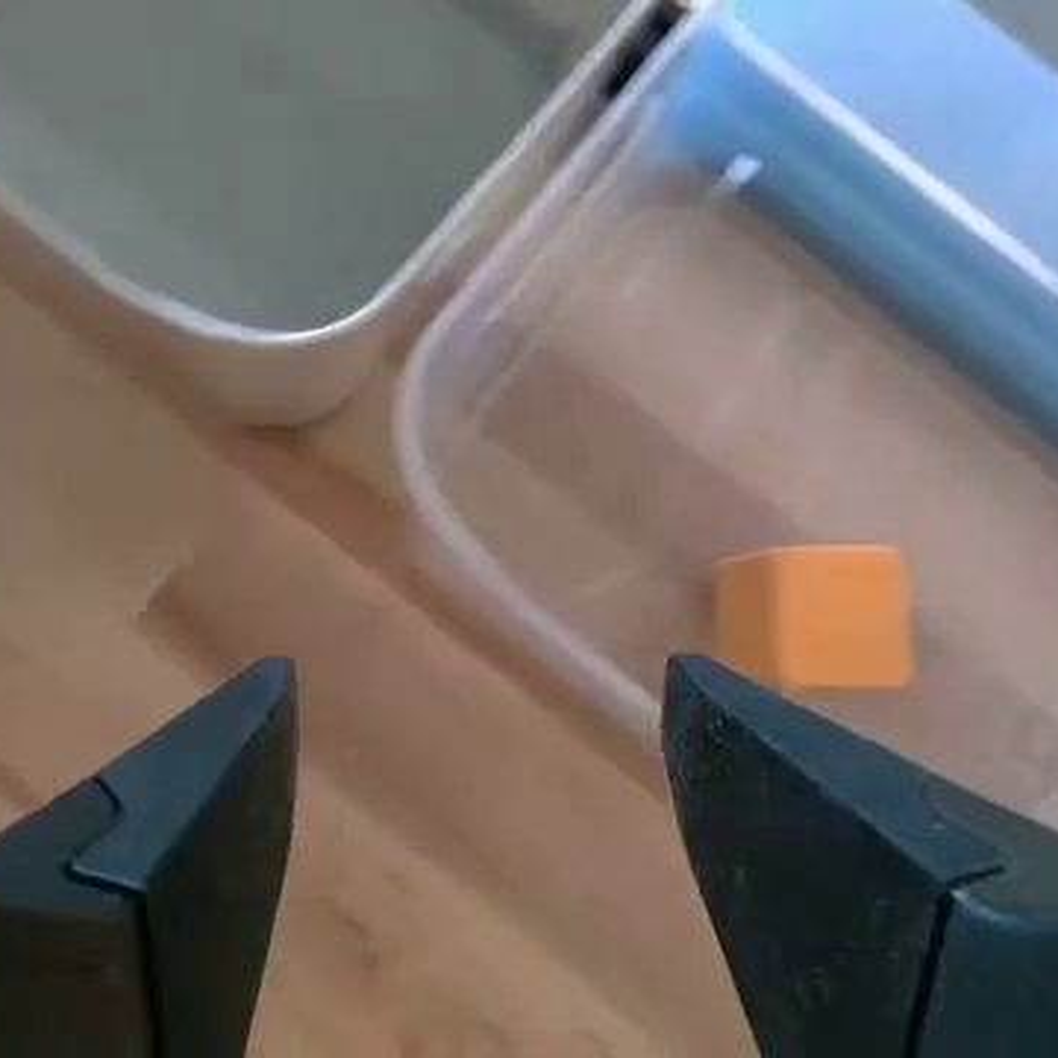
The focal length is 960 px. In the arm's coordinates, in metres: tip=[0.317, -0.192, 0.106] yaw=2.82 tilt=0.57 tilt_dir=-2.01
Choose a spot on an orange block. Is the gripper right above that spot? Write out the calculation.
Orange block: at (809, 601)
Going straight down, the gripper lands at: (406, 713)
Offset right in the picture ≈ 0.083 m
Offset up in the picture ≈ 0.023 m
Picture right, in the arm's axes = (cos(yaw), sin(yaw)) = (cos(2.82), sin(2.82)) = (-0.949, 0.316)
Picture up, in the arm's axes = (-sin(yaw), cos(yaw)) = (-0.316, -0.949)
Move = offset right × picture right + offset up × picture up = 0.083 × (-0.949, 0.316) + 0.023 × (-0.316, -0.949) = (-0.086, 0.004) m
New position = tip + move = (0.317, -0.192) + (-0.086, 0.004) = (0.231, -0.188) m
Distance to move = √((-0.086)² + 0.004²) = 0.086 m
Lined up (within 0.02 m)? 0.086 ≥ 0.02, so no
